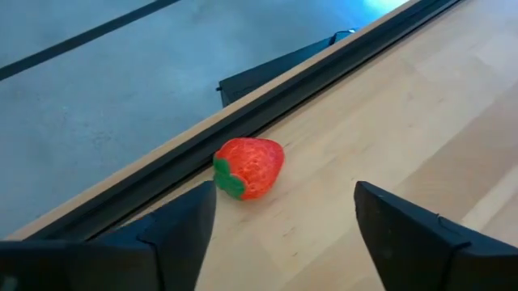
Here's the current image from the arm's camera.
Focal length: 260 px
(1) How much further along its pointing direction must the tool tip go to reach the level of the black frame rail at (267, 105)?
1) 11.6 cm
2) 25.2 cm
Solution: 1)
